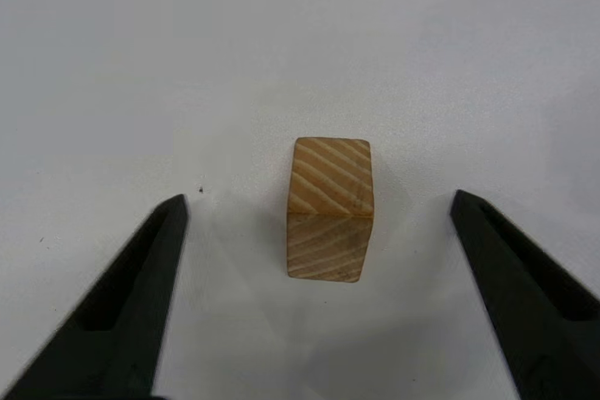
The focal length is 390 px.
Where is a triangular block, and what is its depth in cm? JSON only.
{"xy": [331, 208], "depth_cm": 11.1}
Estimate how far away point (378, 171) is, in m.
0.132
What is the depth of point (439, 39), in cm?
12.8
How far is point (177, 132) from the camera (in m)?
0.136
